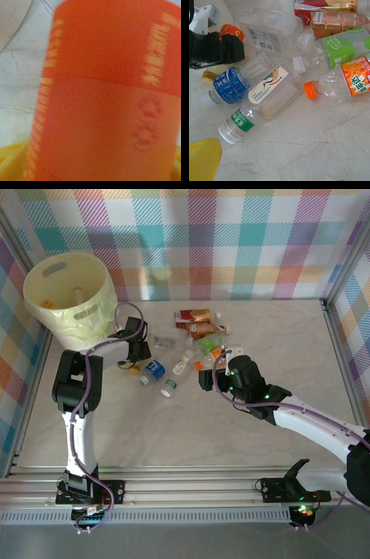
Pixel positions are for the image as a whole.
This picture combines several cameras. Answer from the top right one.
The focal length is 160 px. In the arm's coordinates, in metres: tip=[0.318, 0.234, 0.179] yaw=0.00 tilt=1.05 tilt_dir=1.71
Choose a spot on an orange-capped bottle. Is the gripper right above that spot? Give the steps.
Orange-capped bottle: at (348, 80)
Going straight down, the gripper lands at: (324, 169)
Gap right in the image ≈ 0.054 m
Gap up in the image ≈ 0.114 m
Image right, in the arm's axes = (cos(yaw), sin(yaw)) = (cos(0.00), sin(0.00)) = (1.000, 0.000)
Image up, in the arm's axes = (-sin(yaw), cos(yaw)) = (0.000, 1.000)
Move = gap right × image right + gap up × image up = 0.054 × (1.000, 0.000) + 0.114 × (0.000, 1.000) = (0.054, 0.114) m
New position = tip + move = (0.318, 0.234) + (0.054, 0.114) = (0.372, 0.348) m
Length of the move = √(0.054² + 0.114²) = 0.126 m
Lined up (within 0.02 m)? 0.126 ≥ 0.02, so no
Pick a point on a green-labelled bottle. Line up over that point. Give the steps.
Green-labelled bottle: at (345, 47)
Going straight down, the gripper lands at: (324, 169)
Gap right in the image ≈ 0.059 m
Gap up in the image ≈ 0.175 m
Image right, in the arm's axes = (cos(yaw), sin(yaw)) = (cos(0.00), sin(0.00)) = (1.000, 0.000)
Image up, in the arm's axes = (-sin(yaw), cos(yaw)) = (0.000, 1.000)
Move = gap right × image right + gap up × image up = 0.059 × (1.000, 0.000) + 0.175 × (0.000, 1.000) = (0.059, 0.175) m
New position = tip + move = (0.318, 0.234) + (0.059, 0.175) = (0.377, 0.409) m
Length of the move = √(0.059² + 0.175²) = 0.185 m
Lined up before the move (within 0.02 m)? 0.185 ≥ 0.02, so no
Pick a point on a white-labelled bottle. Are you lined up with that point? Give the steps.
White-labelled bottle: at (265, 94)
Going straight down, the gripper lands at: (324, 169)
Gap right in the image ≈ -0.078 m
Gap up in the image ≈ 0.106 m
Image right, in the arm's axes = (cos(yaw), sin(yaw)) = (cos(0.00), sin(0.00)) = (1.000, 0.000)
Image up, in the arm's axes = (-sin(yaw), cos(yaw)) = (0.000, 1.000)
Move = gap right × image right + gap up × image up = -0.078 × (1.000, 0.000) + 0.106 × (0.000, 1.000) = (-0.078, 0.106) m
New position = tip + move = (0.318, 0.234) + (-0.078, 0.106) = (0.240, 0.340) m
Length of the move = √((-0.078)² + 0.106²) = 0.132 m
Lined up (within 0.02 m)? 0.132 ≥ 0.02, so no
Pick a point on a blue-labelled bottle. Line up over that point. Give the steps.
Blue-labelled bottle: at (230, 86)
Going straight down, the gripper lands at: (324, 169)
Gap right in the image ≈ -0.151 m
Gap up in the image ≈ 0.133 m
Image right, in the arm's axes = (cos(yaw), sin(yaw)) = (cos(0.00), sin(0.00)) = (1.000, 0.000)
Image up, in the arm's axes = (-sin(yaw), cos(yaw)) = (0.000, 1.000)
Move = gap right × image right + gap up × image up = -0.151 × (1.000, 0.000) + 0.133 × (0.000, 1.000) = (-0.151, 0.133) m
New position = tip + move = (0.318, 0.234) + (-0.151, 0.133) = (0.167, 0.367) m
Length of the move = √((-0.151)² + 0.133²) = 0.201 m
Lined up before the move (within 0.02 m)? 0.201 ≥ 0.02, so no
